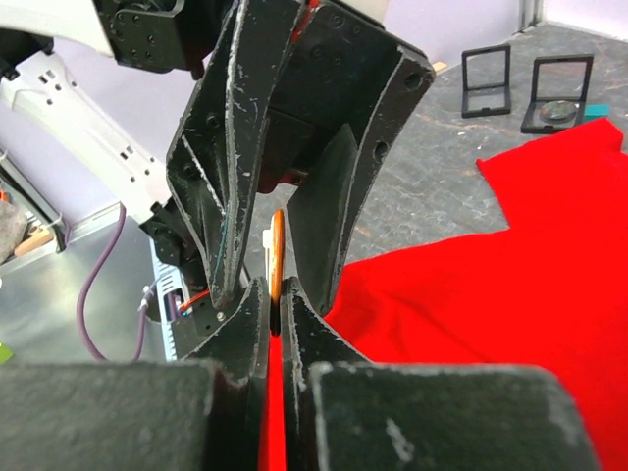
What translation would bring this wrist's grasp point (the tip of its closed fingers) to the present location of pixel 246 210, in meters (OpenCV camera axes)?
(-0.013, -0.027, 0.013)

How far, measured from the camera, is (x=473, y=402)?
33 millimetres

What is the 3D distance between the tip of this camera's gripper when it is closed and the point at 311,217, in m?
0.065

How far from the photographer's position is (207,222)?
0.186 m

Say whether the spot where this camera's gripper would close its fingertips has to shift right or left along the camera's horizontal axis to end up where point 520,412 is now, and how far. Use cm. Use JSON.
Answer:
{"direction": "right", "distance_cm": 2.9}

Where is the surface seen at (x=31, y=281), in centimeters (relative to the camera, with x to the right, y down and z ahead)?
(-48.5, 7.9, 69.0)

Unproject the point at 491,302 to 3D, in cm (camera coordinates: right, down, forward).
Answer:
(18.0, 6.9, 44.7)

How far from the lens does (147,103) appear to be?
2.345 feet

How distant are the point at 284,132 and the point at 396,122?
53 millimetres

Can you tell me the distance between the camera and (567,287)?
0.437m

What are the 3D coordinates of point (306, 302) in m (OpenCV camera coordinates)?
(-0.002, 0.018, 0.117)

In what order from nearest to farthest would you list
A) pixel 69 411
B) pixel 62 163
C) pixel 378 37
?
1. pixel 69 411
2. pixel 378 37
3. pixel 62 163

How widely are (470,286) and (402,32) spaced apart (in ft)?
1.841

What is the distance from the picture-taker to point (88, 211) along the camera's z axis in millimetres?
773

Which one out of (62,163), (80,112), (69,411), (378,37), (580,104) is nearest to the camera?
(69,411)

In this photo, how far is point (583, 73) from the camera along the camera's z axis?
0.690 metres

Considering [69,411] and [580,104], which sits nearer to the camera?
[69,411]

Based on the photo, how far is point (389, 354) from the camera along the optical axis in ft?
1.415

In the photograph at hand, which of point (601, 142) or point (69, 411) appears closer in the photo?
point (69, 411)

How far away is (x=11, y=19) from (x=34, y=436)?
15.90 inches

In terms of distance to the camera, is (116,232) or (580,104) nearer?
(580,104)

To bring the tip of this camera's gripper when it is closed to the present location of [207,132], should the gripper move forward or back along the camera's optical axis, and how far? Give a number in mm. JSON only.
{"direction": "forward", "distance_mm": 40}

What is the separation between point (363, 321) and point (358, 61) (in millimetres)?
325

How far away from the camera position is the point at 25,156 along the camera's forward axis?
0.668 metres

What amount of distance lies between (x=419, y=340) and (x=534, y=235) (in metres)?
0.185

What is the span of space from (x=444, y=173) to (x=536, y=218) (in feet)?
0.469

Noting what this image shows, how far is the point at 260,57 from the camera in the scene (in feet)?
0.511
